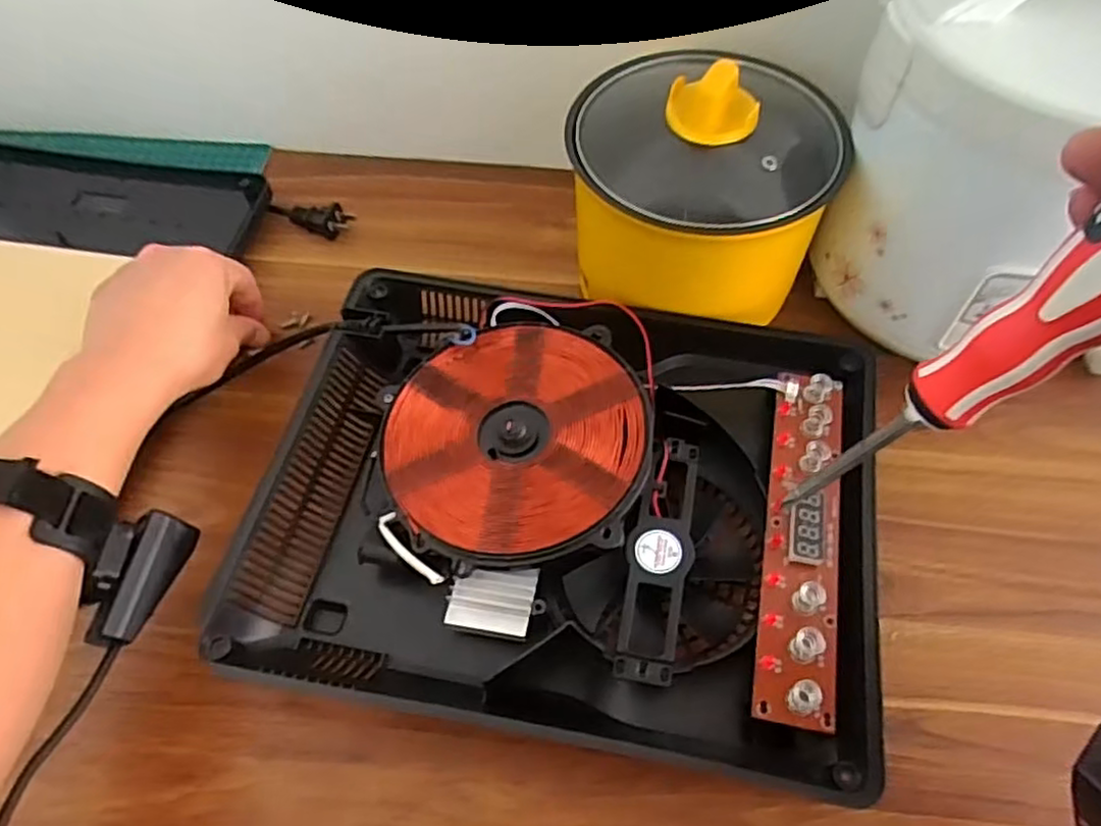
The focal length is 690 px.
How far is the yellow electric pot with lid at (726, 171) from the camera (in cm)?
47.6
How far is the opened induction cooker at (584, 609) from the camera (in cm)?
41.3
